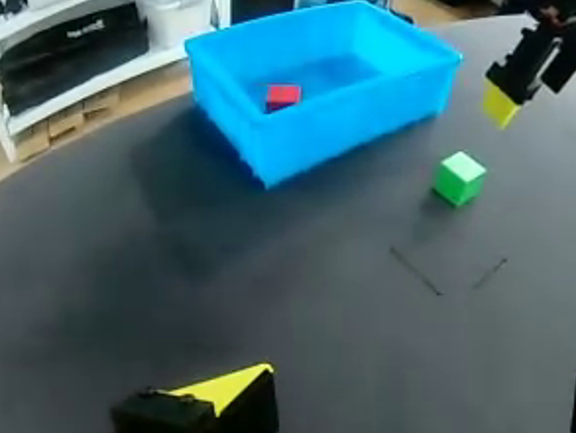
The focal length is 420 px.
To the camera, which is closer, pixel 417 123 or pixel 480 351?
pixel 480 351

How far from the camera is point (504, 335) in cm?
24.2

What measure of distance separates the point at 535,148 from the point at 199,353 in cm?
37.6

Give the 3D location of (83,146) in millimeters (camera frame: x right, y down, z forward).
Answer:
(-220, -70, 394)

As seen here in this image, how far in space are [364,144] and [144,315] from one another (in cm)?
24.2

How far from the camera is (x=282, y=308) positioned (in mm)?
269

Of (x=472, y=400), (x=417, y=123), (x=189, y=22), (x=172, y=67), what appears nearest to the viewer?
(x=472, y=400)

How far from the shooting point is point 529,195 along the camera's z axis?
33.0cm

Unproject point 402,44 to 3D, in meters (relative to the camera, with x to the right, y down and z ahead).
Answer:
(0.116, -0.191, 0.417)

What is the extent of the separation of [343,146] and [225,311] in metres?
0.179

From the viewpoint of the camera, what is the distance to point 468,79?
0.467 m

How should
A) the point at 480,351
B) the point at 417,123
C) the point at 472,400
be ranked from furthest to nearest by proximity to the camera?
1. the point at 417,123
2. the point at 480,351
3. the point at 472,400

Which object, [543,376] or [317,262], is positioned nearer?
[543,376]

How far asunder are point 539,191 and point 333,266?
0.699 ft

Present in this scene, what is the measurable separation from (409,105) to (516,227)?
153mm

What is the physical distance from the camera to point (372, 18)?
0.439 metres

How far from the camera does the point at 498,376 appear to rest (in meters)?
0.224

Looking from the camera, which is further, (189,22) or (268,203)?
(189,22)

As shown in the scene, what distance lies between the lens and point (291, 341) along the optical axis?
25.3 centimetres

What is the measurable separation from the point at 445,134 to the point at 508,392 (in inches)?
10.35

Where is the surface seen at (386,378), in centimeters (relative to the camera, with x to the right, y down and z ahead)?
(5.5, 9.8, 23.2)

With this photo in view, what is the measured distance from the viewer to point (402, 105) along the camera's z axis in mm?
366

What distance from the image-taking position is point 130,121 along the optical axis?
41.7 centimetres
